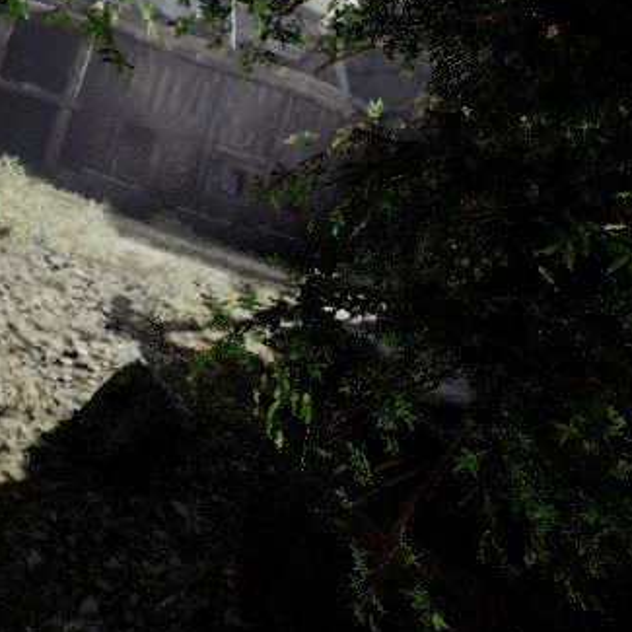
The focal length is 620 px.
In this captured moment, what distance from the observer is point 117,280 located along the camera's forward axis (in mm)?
11315

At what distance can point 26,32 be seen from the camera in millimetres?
17756

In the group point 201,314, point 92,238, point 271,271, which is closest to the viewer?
point 201,314

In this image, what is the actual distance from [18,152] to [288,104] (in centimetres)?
940

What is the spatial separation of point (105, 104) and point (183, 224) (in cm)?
530

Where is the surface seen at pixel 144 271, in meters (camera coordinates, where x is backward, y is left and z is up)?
(-12.71, 3.66, 0.96)

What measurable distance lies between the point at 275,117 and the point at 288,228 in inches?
160

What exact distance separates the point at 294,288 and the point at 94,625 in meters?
12.6

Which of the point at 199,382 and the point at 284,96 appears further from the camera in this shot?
the point at 284,96

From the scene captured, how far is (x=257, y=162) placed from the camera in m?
22.0

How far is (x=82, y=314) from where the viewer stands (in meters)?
9.12

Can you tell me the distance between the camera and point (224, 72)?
20.5 metres

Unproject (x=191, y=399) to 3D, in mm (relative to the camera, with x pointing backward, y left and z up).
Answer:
(-8255, 1712, -1109)

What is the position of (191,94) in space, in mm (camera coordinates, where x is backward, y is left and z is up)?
(-20371, 4284, 7569)

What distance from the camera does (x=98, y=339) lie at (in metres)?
8.56

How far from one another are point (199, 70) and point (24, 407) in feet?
55.5

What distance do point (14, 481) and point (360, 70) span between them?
2640 centimetres

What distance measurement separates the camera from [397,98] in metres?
25.2

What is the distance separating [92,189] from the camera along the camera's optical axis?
55.2ft

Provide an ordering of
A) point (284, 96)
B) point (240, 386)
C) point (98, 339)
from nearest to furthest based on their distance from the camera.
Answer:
point (98, 339) < point (240, 386) < point (284, 96)

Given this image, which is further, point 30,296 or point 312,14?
point 312,14

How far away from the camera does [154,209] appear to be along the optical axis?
58.2 ft

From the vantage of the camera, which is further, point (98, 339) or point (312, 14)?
point (312, 14)
